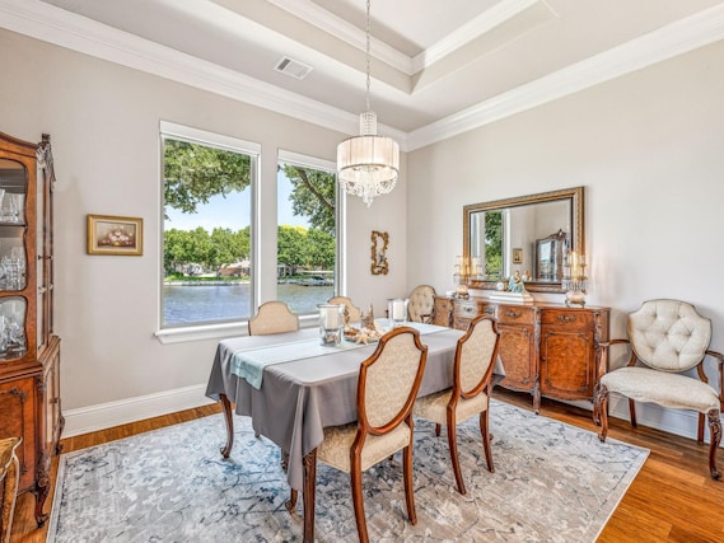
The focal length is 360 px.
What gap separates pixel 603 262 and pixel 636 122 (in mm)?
1231

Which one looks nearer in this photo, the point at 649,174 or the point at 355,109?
the point at 649,174

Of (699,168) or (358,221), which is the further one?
(358,221)

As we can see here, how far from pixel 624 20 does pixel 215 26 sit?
317cm

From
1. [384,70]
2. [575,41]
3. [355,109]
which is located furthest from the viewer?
[355,109]

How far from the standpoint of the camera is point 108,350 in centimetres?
292

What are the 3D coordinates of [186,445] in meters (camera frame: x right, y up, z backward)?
(-1.30, -1.29, -2.64)

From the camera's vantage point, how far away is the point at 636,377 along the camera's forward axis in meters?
2.74

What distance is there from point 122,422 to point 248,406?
1.74 metres

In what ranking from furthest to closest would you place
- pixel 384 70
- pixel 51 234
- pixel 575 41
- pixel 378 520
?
pixel 384 70 → pixel 575 41 → pixel 51 234 → pixel 378 520

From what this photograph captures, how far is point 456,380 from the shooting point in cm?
213

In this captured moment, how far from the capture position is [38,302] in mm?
2067

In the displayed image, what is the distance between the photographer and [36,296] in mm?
1956

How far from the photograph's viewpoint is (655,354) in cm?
293

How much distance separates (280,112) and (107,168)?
5.93ft

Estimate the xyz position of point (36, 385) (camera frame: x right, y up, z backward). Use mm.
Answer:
(-1712, -602, -1864)

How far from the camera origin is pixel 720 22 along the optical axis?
274 centimetres

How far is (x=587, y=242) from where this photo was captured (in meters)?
3.49

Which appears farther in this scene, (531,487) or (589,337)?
(589,337)

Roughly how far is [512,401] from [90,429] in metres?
3.73

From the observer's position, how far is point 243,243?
381 centimetres

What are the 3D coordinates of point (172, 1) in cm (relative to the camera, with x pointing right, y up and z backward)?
(-134, 191, -254)

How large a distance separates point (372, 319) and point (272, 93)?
2.68 metres
